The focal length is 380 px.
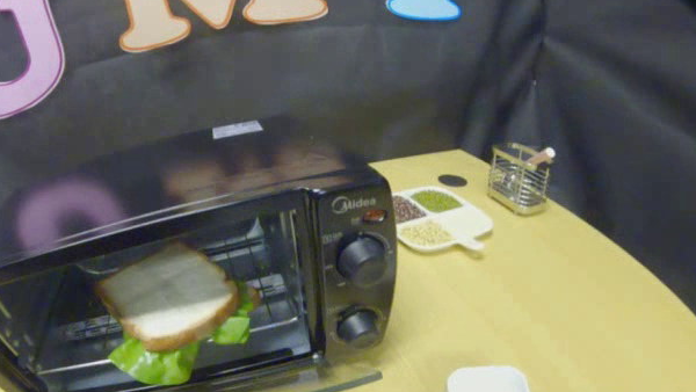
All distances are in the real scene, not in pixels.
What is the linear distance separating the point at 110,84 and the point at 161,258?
43.6 cm

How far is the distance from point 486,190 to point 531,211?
0.350ft

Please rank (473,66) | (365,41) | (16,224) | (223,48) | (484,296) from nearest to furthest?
1. (16,224)
2. (484,296)
3. (223,48)
4. (365,41)
5. (473,66)

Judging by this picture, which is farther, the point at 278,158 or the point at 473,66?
the point at 473,66

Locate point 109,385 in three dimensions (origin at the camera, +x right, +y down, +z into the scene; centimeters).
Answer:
(-19.4, 17.2, 22.9)

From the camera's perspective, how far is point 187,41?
1.814 feet

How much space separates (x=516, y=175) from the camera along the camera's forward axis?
59.4 centimetres

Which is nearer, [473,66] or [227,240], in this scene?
[227,240]

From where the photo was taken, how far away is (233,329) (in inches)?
9.61

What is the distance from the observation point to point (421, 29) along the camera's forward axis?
0.70 meters

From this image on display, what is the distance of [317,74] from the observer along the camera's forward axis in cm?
67.2

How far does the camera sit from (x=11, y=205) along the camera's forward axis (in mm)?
251

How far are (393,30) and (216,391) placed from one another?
737 mm

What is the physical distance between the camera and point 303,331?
29.2 cm

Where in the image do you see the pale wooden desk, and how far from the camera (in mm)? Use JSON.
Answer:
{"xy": [555, 310], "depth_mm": 388}

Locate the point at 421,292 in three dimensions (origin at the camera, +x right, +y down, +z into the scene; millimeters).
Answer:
(86, 120, 411)

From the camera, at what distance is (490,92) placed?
2.778 feet

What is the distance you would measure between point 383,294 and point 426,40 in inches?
25.81
